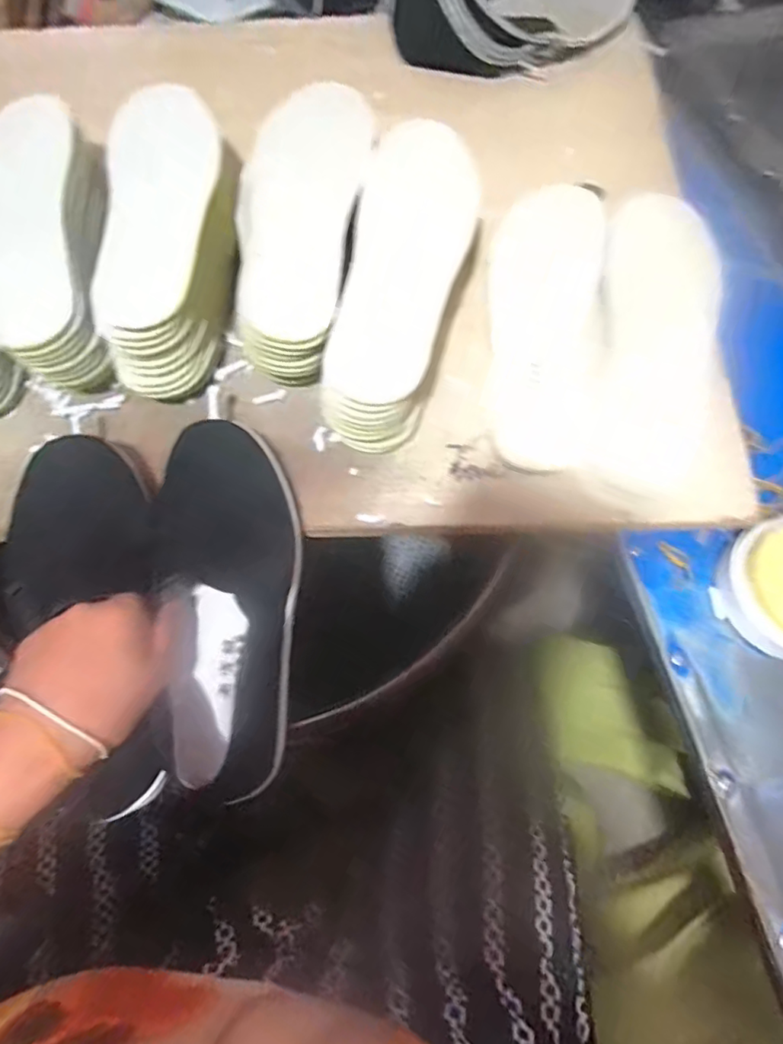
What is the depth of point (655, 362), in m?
0.416
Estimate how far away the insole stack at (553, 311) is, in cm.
44.3
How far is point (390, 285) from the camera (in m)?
0.400
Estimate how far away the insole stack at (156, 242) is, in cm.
44.1
